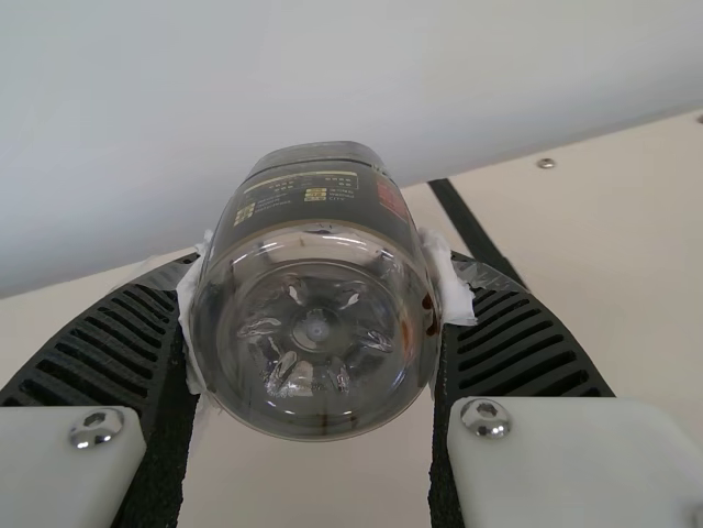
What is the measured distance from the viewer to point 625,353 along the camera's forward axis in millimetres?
217

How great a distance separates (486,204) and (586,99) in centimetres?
16.7

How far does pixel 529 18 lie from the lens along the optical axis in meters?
0.34

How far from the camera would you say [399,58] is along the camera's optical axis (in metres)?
0.35

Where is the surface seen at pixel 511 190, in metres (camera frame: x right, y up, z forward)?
(0.123, 0.056, 0.333)

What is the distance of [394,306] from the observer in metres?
0.09

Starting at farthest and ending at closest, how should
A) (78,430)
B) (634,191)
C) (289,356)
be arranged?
1. (634,191)
2. (289,356)
3. (78,430)

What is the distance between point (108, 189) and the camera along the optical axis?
1.239 feet

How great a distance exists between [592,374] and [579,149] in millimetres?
340

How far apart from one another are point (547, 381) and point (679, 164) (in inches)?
13.06

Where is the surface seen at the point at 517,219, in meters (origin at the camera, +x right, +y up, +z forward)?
(0.118, 0.031, 0.307)

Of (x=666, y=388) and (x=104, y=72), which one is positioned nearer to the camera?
(x=666, y=388)

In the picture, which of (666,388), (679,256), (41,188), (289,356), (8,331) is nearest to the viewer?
(289,356)

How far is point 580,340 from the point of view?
0.746 ft

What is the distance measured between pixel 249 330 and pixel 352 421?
31 mm

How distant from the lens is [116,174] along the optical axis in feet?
1.22

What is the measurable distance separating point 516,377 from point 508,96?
14.35 inches

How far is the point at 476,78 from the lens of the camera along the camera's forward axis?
367mm

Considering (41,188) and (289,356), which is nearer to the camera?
(289,356)

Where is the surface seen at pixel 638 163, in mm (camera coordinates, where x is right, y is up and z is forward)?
(219, 77, 326)

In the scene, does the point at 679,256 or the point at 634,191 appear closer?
the point at 679,256

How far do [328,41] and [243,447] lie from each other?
0.29 metres

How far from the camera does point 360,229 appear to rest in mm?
89
